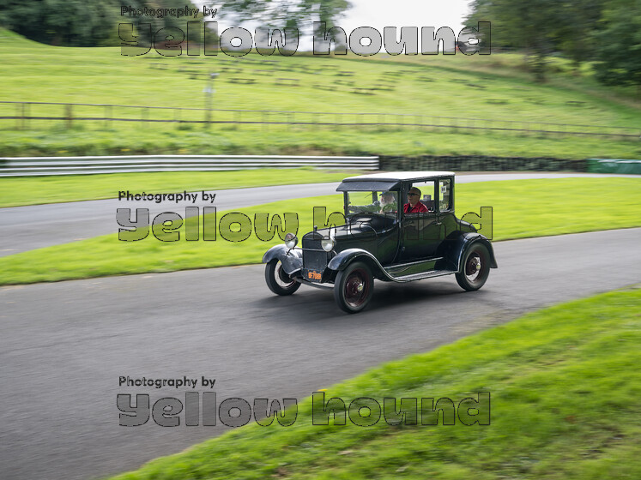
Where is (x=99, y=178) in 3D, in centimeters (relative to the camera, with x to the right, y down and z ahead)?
(-797, -222, 2252)

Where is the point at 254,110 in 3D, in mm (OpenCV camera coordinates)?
(-4444, -8737, 42124)

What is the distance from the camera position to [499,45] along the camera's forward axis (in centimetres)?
7295

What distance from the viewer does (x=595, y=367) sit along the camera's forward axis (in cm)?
554

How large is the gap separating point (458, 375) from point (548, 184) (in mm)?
21775

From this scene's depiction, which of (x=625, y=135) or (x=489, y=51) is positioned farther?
(x=489, y=51)

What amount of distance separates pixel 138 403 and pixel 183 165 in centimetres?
2086

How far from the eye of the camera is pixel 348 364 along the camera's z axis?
20.4 feet

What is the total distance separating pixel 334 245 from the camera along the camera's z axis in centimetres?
812

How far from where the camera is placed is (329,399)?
5234 millimetres

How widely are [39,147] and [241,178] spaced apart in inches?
315

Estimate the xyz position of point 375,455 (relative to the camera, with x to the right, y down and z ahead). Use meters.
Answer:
(0.37, 1.47, 4.28)

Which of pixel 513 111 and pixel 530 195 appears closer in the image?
pixel 530 195

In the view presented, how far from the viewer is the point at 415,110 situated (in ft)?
167

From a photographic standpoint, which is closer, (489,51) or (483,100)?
(483,100)

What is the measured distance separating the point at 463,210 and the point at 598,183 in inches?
436

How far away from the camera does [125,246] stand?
1278 centimetres

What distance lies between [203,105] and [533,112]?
92.5 feet

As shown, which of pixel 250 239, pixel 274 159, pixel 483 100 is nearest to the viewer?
pixel 250 239

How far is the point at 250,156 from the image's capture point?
27.8 metres

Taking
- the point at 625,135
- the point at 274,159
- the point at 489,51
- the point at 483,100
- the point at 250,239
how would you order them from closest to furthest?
the point at 250,239 < the point at 274,159 < the point at 625,135 < the point at 483,100 < the point at 489,51

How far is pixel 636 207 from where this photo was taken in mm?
20073

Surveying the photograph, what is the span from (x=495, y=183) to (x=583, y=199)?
14.1 feet
